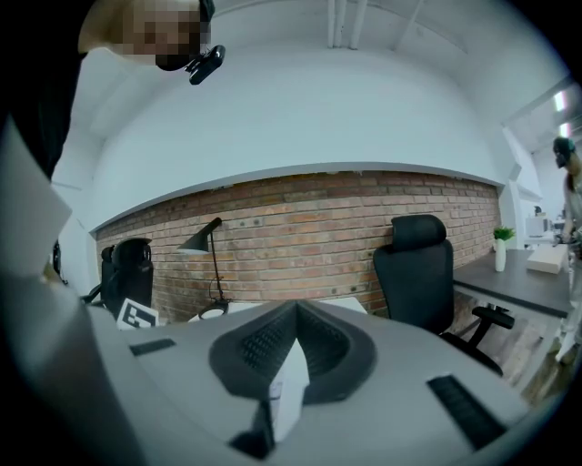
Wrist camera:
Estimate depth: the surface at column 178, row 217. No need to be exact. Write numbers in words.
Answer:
seven hundred eighty-nine millimetres
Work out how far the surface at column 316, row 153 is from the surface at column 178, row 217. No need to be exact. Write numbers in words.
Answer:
nine hundred seventy-five millimetres
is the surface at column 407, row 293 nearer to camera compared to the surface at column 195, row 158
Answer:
yep
